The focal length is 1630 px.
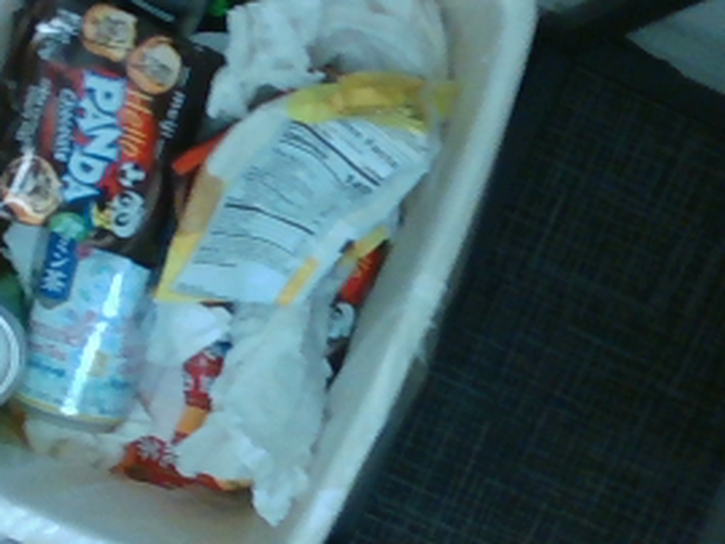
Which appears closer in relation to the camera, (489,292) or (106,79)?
(106,79)

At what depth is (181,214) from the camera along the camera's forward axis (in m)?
0.70

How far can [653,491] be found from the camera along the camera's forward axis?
1.02 metres

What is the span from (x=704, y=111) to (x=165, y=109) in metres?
0.41

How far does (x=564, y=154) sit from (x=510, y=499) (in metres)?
0.22

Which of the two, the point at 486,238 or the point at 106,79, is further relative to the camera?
the point at 486,238

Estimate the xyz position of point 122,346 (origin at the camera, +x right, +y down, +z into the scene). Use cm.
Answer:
(-10.6, 3.3, 71.9)

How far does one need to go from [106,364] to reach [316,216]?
11.6cm

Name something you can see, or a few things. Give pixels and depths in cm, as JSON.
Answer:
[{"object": "trash bin", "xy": [424, 241], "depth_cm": 67.5}]

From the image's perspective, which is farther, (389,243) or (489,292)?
(489,292)

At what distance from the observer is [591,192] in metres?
1.00

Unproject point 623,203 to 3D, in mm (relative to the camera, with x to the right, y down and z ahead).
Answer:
(159, -42, 999)

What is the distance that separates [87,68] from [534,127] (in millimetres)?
378

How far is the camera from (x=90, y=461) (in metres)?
0.74

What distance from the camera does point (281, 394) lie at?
724mm

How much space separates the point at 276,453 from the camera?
724 mm

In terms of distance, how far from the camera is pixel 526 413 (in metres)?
1.01

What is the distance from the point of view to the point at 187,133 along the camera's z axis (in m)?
0.70
